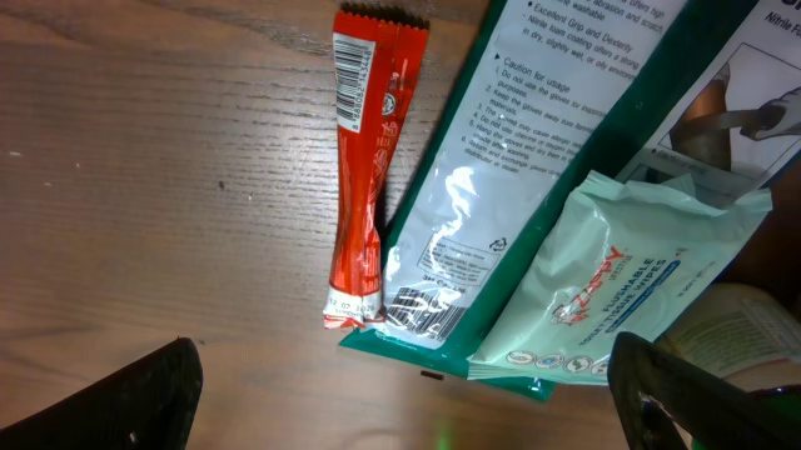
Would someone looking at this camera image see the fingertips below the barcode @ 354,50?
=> yes
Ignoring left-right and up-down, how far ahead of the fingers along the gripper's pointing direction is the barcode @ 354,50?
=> 90 mm
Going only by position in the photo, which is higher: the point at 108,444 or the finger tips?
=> the finger tips
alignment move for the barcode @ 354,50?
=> left 16 mm and up 67 mm
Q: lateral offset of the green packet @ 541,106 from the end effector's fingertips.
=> right 52 mm
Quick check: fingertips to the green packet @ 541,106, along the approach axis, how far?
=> 80 mm
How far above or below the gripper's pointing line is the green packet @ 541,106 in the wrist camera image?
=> up 49 mm
